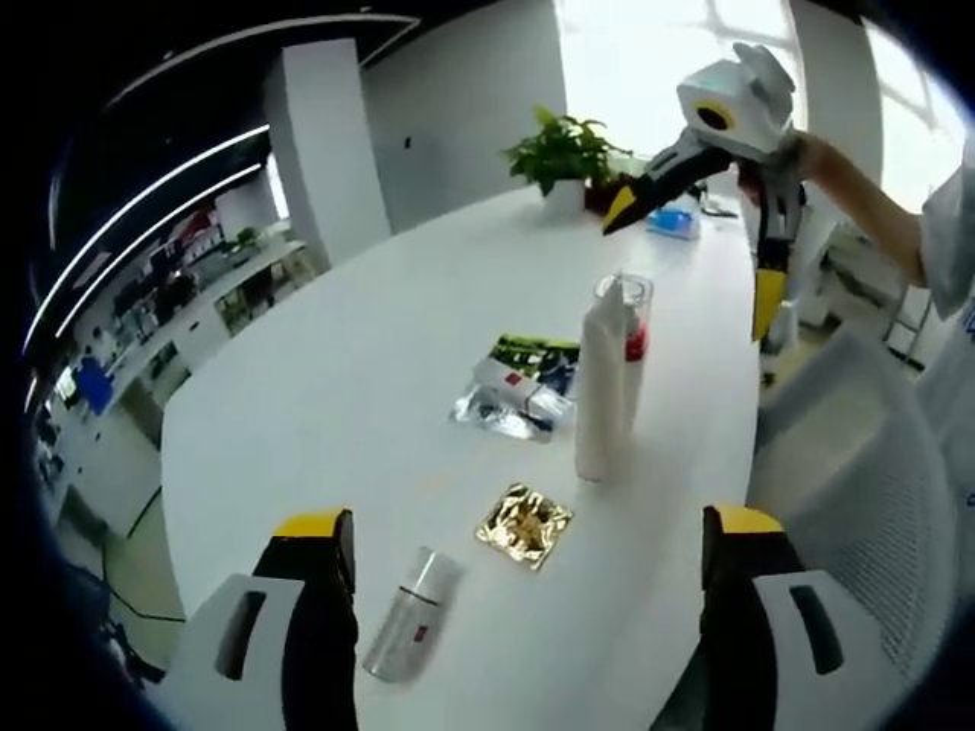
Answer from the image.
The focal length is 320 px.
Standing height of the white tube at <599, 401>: 179mm
